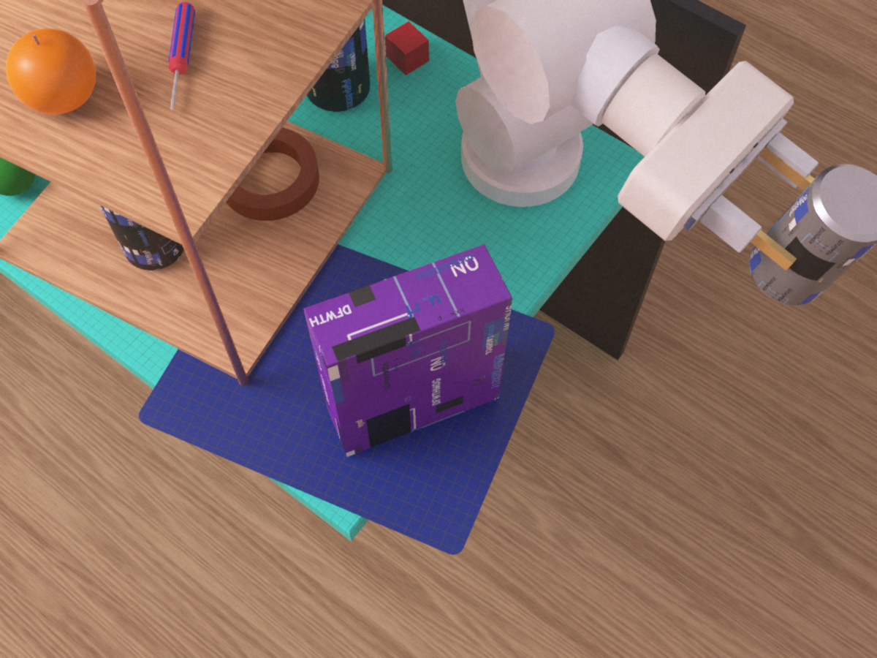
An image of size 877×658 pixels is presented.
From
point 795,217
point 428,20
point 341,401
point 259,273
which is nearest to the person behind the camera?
point 795,217

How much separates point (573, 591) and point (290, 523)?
485 mm

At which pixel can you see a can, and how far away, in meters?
[820, 235], 0.752 meters

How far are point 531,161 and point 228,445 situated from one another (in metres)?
0.433

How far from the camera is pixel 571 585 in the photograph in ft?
5.483

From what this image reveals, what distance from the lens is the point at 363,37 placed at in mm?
1126

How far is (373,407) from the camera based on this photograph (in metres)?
0.925

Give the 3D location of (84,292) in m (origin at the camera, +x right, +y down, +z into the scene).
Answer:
(-0.376, -0.038, 1.078)

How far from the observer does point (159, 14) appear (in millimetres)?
916

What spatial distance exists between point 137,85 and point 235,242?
261 millimetres

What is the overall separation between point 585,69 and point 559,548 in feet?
3.488

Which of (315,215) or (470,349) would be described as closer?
(470,349)

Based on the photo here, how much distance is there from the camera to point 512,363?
1051 millimetres

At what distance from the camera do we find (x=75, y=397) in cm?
182.3

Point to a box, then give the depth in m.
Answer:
(411, 348), 0.852 m

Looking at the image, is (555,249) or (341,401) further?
(555,249)

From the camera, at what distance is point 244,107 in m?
0.867

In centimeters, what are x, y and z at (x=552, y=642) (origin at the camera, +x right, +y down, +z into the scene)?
(18.3, 50.2, 162.9)

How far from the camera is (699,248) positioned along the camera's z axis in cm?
197.3
